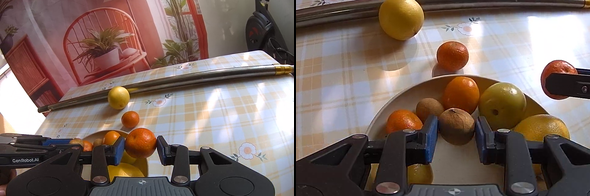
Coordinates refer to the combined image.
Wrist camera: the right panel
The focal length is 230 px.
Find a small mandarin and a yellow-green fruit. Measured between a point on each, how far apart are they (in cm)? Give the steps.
Small mandarin: at (452, 56), depth: about 26.2 cm
Yellow-green fruit: at (502, 104), depth: about 20.7 cm
Difference in the image plane: about 6.6 cm
Depth difference = 26.2 - 20.7 = 5.5 cm
Straight-line distance = sqrt(difference in the image plane^2 + depth difference^2) = sqrt(6.6^2 + 5.5^2) = 8.6 cm
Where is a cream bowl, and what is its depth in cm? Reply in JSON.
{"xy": [398, 101], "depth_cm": 20.6}
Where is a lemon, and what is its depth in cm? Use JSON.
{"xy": [401, 17], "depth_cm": 26.3}
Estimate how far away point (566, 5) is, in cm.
45.4
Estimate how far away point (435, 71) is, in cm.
27.4
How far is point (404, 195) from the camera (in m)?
0.058
